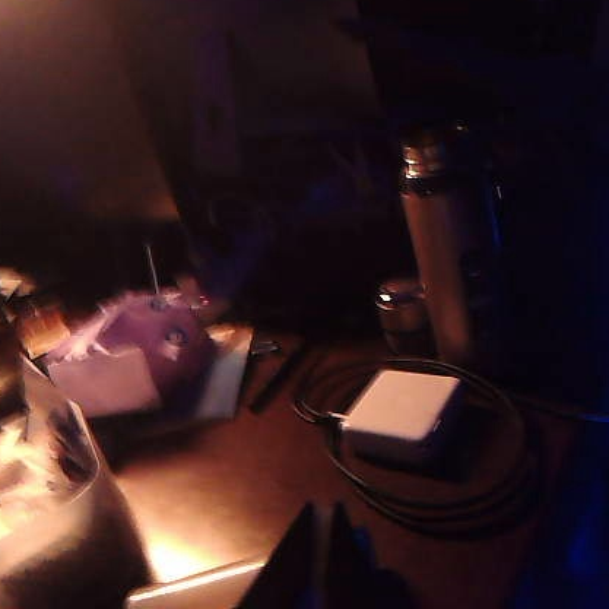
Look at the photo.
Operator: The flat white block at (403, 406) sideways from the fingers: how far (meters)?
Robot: 0.018 m right
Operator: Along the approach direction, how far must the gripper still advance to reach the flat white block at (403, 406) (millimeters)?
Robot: roughly 329 mm
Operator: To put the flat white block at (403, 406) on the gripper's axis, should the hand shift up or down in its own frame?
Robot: down
